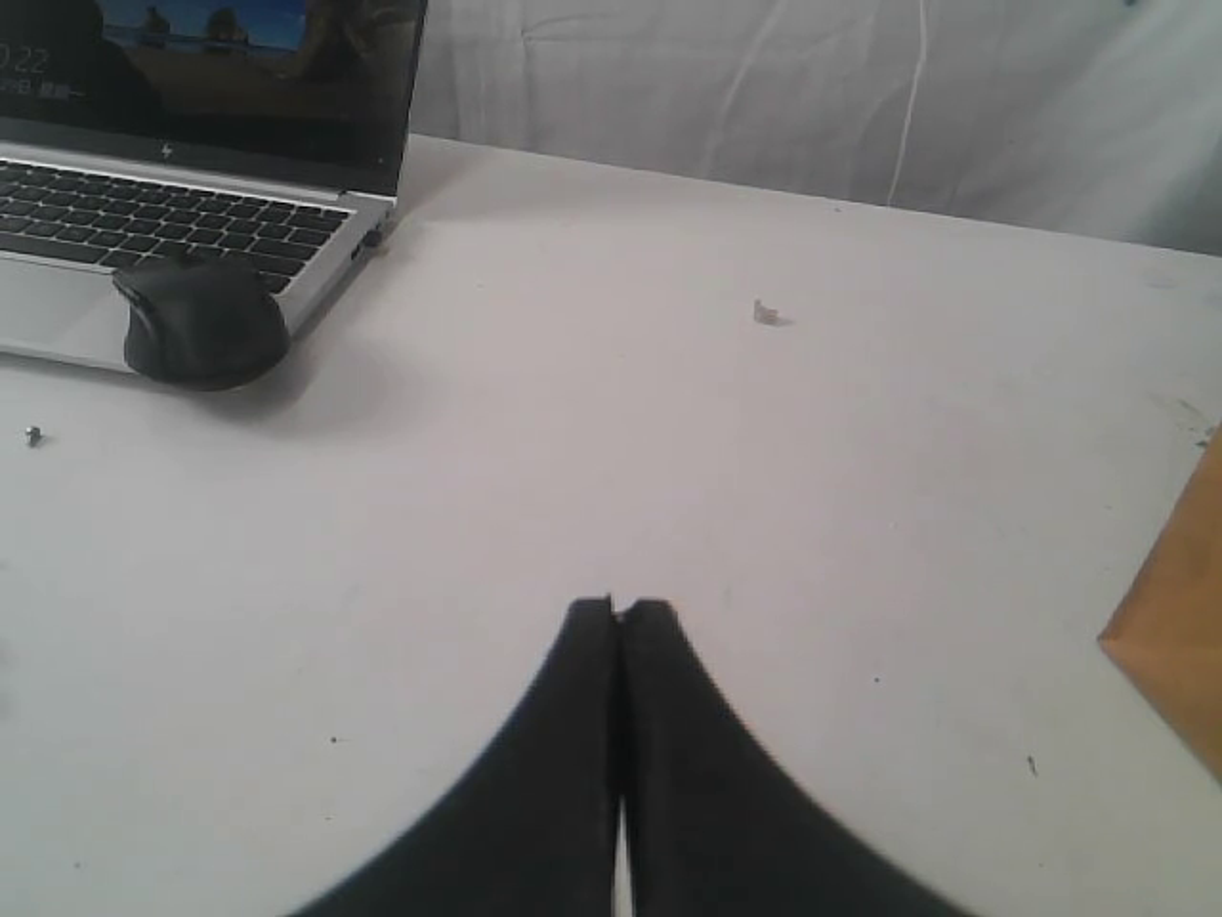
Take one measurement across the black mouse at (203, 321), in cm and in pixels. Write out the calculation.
Real size ≈ 5.9 cm
Edges: (193, 260), (214, 388)
Size in the image = √((214 - 193)² + (388 - 260)²) = 130 px
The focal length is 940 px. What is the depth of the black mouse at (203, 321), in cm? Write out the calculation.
Distance from the camera = focal length × real size / size in the image = 940 × 5.9 / 130 = 42.7 cm
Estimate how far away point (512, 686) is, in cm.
31.9
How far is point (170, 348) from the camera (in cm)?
41.1
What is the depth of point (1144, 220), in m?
0.71
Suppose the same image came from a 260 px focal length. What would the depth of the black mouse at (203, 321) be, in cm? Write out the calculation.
Distance from the camera = focal length × real size / size in the image = 260 × 5.9 / 130 = 11.8 cm
